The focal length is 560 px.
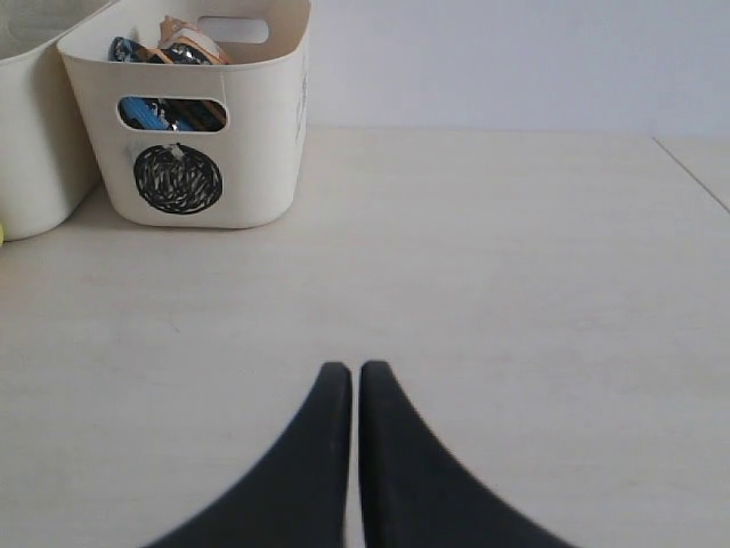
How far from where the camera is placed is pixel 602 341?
389 millimetres

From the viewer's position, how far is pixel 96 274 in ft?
1.409

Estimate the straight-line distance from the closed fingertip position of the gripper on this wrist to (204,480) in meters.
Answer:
0.213

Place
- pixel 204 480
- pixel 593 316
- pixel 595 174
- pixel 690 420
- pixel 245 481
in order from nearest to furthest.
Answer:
pixel 245 481
pixel 204 480
pixel 690 420
pixel 593 316
pixel 595 174

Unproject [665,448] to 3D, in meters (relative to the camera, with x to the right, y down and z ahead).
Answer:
(0.171, 0.112, 0.321)

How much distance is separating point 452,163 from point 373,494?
546mm

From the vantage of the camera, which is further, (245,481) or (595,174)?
(595,174)

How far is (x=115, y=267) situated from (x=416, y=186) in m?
0.285

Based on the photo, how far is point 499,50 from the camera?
2.029 ft

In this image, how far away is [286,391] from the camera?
1.129 ft

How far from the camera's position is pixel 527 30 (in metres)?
0.606

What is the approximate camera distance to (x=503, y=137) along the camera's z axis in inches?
26.25

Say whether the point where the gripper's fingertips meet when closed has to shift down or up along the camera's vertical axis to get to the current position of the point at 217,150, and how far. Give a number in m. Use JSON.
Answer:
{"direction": "up", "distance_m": 0.108}

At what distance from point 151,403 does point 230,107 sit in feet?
0.681

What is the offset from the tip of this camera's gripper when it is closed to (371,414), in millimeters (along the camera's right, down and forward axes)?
(2, -5, -27)

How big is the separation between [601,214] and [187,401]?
40.1cm

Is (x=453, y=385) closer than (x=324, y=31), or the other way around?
(x=453, y=385)

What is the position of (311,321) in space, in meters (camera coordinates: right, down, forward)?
(-0.036, 0.050, 0.396)

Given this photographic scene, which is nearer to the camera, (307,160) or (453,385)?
(453,385)

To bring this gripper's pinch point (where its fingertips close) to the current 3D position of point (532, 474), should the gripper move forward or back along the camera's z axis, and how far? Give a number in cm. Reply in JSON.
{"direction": "forward", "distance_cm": 18.5}

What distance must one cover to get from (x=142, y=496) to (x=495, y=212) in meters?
0.371

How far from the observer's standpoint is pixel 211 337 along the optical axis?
38.0cm

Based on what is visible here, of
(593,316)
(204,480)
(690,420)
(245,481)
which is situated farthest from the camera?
(593,316)

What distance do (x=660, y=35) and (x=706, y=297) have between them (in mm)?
322

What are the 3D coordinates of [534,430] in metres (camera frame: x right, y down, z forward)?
(0.099, 0.104, 0.327)

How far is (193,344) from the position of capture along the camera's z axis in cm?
37.3

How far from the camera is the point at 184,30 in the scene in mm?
489
